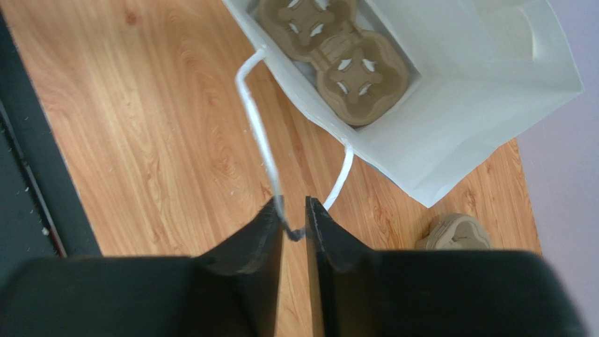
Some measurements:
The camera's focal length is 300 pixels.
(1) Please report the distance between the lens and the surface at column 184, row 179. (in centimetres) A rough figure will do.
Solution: 37 centimetres
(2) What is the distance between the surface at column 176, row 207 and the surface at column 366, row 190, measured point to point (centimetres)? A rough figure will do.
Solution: 27 centimetres
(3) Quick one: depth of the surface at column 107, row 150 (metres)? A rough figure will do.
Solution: 0.34 metres
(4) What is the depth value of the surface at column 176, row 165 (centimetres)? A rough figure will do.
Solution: 37 centimetres
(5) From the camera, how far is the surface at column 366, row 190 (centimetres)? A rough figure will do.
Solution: 46 centimetres
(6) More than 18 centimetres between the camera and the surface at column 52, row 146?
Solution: Yes
